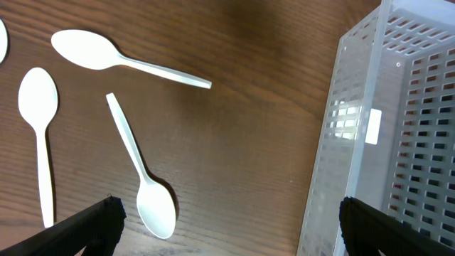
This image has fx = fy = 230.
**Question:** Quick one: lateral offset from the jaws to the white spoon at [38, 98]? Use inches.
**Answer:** left: 8.0

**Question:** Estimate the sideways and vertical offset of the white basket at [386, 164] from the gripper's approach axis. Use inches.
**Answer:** right: 8.2, then down: 4.1

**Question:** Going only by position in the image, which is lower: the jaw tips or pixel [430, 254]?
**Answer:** pixel [430, 254]

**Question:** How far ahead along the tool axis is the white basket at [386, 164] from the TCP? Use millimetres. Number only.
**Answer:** 180

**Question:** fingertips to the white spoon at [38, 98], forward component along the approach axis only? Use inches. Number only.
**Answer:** 6.4

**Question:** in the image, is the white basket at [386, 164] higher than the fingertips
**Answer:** yes

